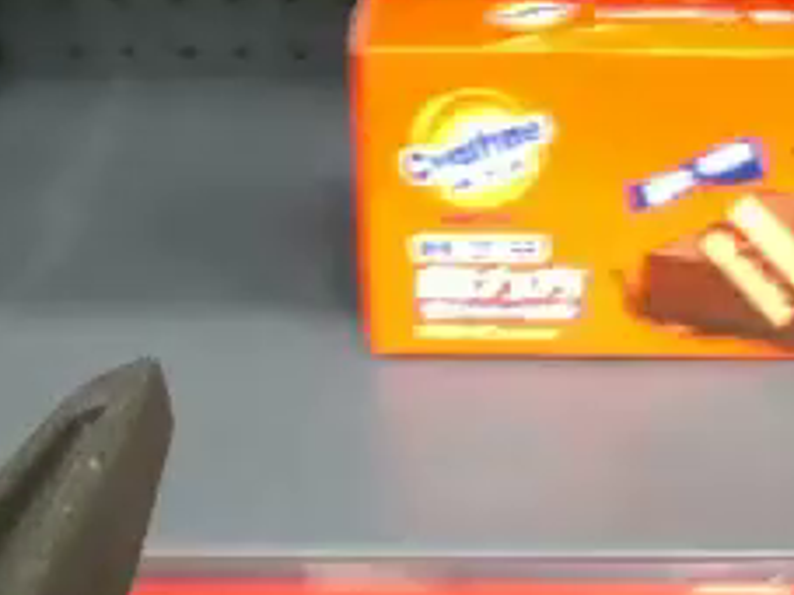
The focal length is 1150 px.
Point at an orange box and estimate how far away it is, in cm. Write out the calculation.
Position in the image: (666, 176)
Edge pixels: (676, 354), (682, 4)
Apparent size = √((682 − 676)² + (354 − 4)²) = 350 px
Physical size ≈ 10.5 cm
Distance = focal length × physical size ÷ apparent size = 1150 × 10.5 ÷ 350 = 34.5 cm
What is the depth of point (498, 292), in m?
0.352
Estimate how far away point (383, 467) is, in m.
0.330
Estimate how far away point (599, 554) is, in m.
0.305
